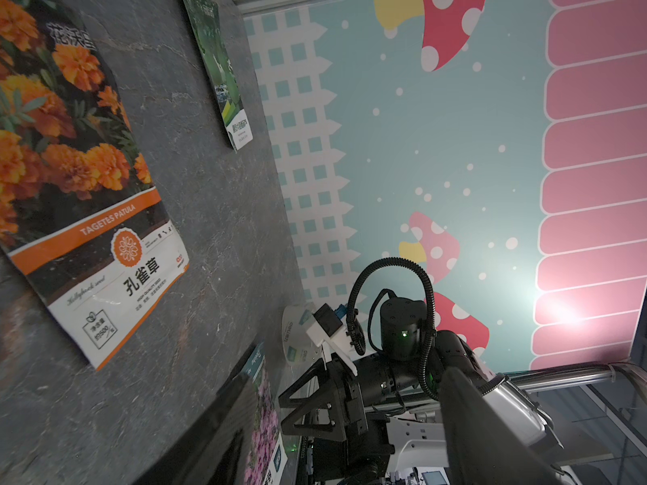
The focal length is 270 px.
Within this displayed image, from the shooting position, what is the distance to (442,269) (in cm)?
70.5

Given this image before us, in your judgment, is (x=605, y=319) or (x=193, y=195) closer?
(x=193, y=195)

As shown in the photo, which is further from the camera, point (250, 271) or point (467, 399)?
point (250, 271)

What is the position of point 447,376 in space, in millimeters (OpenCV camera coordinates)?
(41, 42, 88)

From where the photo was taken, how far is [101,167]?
0.595 feet

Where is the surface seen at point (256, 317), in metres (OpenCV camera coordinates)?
(-0.091, 0.098, 0.388)

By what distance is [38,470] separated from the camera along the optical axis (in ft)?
0.441

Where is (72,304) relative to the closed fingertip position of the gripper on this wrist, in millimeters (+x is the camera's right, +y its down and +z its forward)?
(-138, -18, 58)

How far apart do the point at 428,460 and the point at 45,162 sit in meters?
0.622

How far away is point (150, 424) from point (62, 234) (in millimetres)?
127

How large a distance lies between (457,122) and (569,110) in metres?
0.255

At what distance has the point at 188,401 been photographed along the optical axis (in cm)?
23.3

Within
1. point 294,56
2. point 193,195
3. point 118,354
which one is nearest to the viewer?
point 118,354

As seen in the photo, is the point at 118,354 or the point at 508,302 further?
the point at 508,302

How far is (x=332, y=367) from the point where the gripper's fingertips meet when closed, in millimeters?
300

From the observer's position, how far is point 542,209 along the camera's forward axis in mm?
634

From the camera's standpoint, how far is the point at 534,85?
55.5 centimetres

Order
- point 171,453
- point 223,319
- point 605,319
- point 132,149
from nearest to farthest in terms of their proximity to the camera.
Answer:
point 171,453 → point 132,149 → point 223,319 → point 605,319

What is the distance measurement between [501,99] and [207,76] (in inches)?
23.50

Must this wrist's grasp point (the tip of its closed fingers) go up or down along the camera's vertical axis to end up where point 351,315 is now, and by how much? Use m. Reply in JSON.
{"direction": "down", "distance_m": 0.045}

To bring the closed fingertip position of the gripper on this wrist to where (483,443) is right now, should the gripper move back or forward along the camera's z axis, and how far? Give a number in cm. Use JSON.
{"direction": "back", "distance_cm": 3.2}

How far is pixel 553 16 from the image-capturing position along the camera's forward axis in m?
0.514

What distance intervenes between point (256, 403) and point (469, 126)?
0.681 meters

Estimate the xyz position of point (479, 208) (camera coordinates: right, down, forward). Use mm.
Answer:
(392, -80, 647)

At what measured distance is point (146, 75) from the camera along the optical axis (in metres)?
0.236

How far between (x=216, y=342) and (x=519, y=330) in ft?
2.712

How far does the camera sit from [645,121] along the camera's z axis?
554 mm
